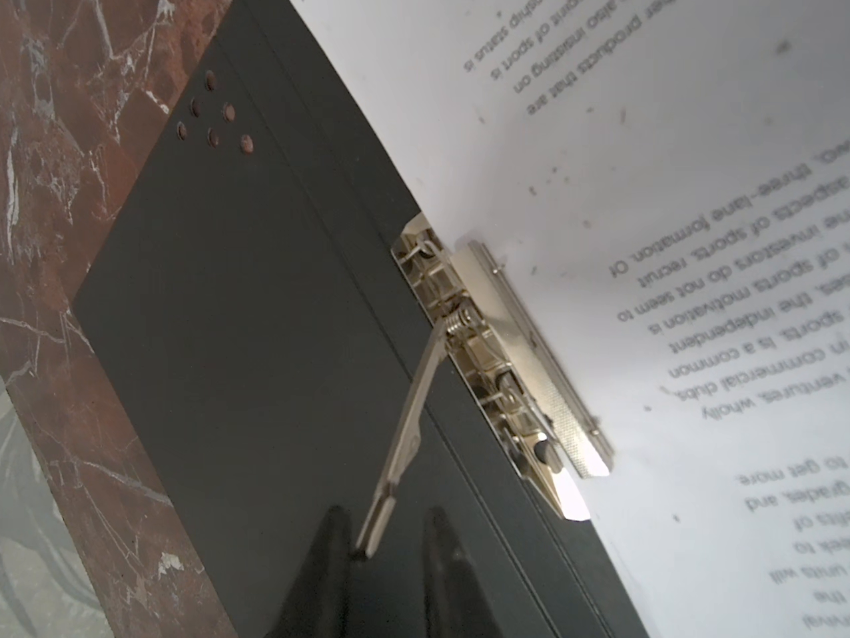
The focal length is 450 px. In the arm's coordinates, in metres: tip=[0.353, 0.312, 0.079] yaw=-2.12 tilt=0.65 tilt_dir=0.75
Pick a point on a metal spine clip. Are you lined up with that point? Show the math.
Metal spine clip: pixel (505, 353)
Spot straight below the gripper: (487, 396)
Error right in the picture ≈ 0.004 m
Error up in the picture ≈ 0.016 m
Picture right, in the arm's axes = (cos(yaw), sin(yaw)) = (cos(-2.12), sin(-2.12)) = (-0.522, -0.853)
Picture up, in the arm's axes = (-sin(yaw), cos(yaw)) = (0.853, -0.522)
Move = error right * picture right + error up * picture up = 0.004 * (-0.522, -0.853) + 0.016 * (0.853, -0.522) = (0.012, -0.012) m
Goal = tip + move = (0.353, 0.312) + (0.012, -0.012) = (0.365, 0.300) m
Length of the move = sqrt(0.012^2 + (-0.012)^2) = 0.017 m
Lined up (within 0.02 m)? 0.017 < 0.02, so yes
